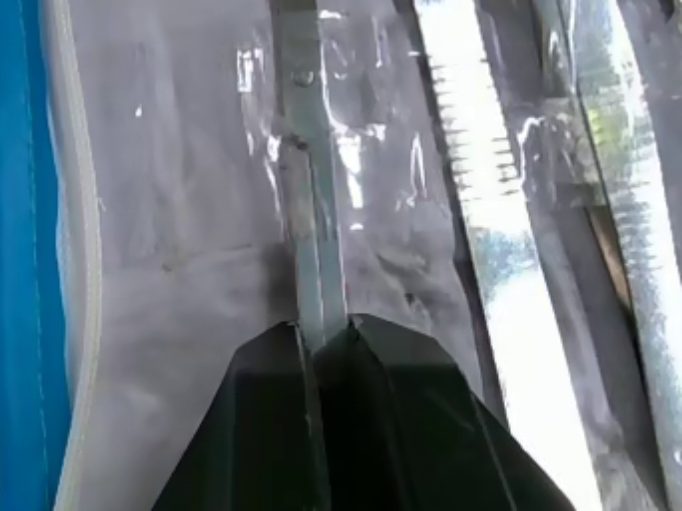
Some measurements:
How far off is point (300, 88) from whoever took this picture?
The depth is 11.8 cm.
At what distance from the camera does the thin pointed instrument located at (302, 164) appear?
I'd say 11.6 cm.
Distance from the thin pointed instrument located at (302, 164) to point (407, 482)?
My estimate is 6.1 cm.
